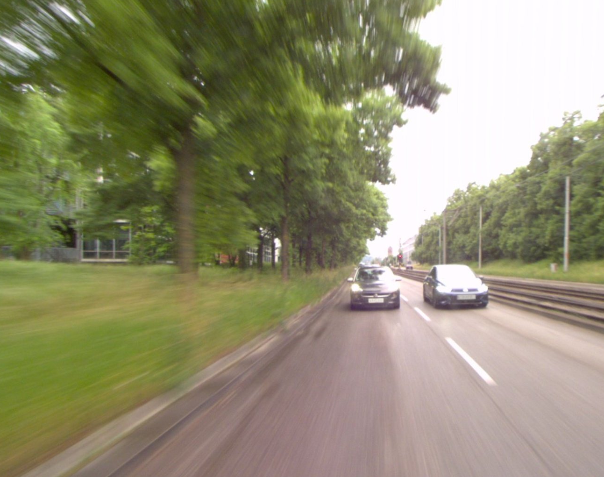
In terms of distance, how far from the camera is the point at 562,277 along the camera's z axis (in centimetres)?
3647

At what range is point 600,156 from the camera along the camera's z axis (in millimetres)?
37289

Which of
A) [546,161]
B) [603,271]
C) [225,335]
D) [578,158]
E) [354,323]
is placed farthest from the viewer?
[546,161]

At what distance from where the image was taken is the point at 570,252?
4003cm

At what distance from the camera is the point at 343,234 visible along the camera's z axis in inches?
1535

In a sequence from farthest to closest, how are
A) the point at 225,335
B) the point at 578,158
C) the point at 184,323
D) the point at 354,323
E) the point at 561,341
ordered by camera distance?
the point at 578,158 → the point at 354,323 → the point at 561,341 → the point at 225,335 → the point at 184,323

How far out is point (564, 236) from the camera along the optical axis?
4233 cm

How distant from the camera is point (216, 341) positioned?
6.75m

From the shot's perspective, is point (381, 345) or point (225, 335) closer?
point (225, 335)

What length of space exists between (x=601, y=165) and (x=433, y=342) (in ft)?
130

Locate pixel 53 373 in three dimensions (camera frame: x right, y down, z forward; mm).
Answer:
(-2145, 1229, 4209)

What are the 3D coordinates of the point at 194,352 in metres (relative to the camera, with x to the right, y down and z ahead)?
(-1.18, 1.33, 5.15)

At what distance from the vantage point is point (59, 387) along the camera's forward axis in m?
3.51

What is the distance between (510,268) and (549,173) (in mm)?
12814

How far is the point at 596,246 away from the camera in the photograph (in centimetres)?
3604

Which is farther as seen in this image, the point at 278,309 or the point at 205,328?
the point at 278,309

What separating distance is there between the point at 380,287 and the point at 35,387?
39.9ft

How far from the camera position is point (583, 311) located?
12.6m

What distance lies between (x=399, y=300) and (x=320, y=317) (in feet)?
17.9

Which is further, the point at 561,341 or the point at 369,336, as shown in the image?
the point at 369,336

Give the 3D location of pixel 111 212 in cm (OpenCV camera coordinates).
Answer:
(-847, -112, 2191)

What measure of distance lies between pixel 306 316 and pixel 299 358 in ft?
17.6

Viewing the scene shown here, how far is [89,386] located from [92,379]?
36cm
